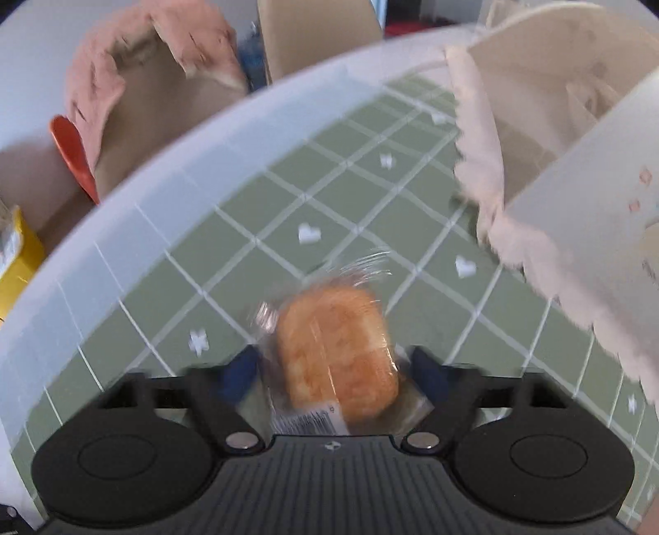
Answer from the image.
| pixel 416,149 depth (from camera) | 25.1 cm |
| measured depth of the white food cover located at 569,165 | 16.6 cm |
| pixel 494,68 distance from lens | 34.9 cm |
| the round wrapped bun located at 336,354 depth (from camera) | 11.9 cm |
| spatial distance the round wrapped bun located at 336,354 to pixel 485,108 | 33.3 cm |
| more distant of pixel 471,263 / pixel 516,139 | pixel 516,139 |
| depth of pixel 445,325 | 17.7 cm |
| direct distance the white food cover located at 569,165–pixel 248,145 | 26.8 cm |
